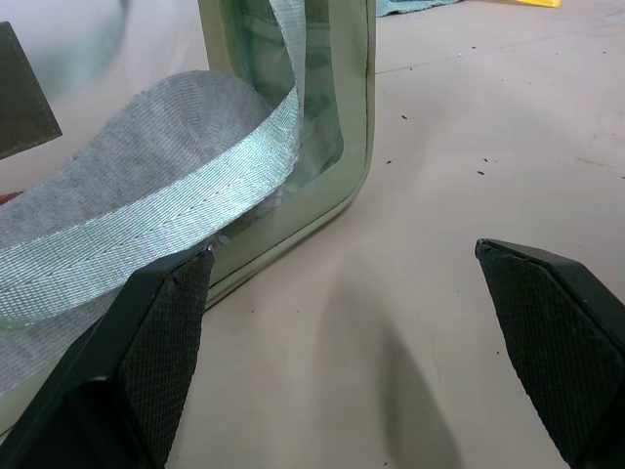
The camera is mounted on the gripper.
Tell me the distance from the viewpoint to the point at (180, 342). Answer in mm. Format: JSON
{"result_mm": 77}
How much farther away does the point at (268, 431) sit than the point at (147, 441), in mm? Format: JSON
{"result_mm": 53}
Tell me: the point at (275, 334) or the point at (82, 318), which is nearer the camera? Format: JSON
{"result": "point at (82, 318)"}
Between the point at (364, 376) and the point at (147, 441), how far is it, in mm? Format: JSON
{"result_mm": 80}
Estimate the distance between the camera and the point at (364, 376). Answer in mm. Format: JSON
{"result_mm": 129}
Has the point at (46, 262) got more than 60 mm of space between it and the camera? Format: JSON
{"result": true}
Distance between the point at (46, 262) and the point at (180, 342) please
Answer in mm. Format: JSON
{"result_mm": 61}
